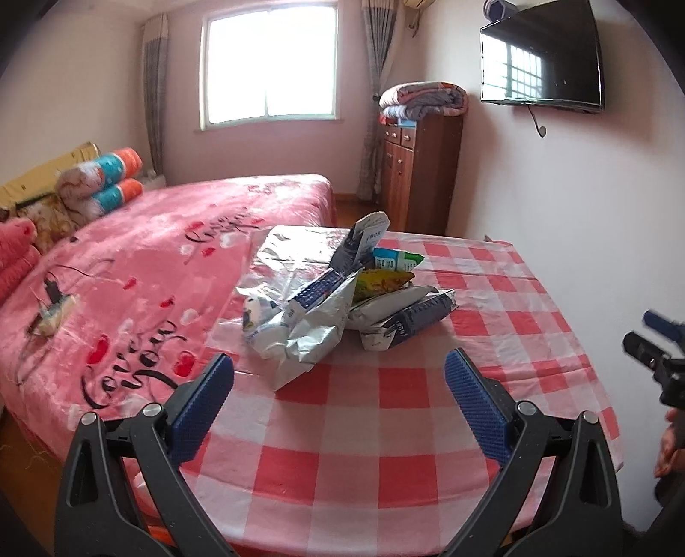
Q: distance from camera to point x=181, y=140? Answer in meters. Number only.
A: 2.17
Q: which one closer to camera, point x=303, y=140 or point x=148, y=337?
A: point x=148, y=337
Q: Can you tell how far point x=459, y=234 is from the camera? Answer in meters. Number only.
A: 1.49
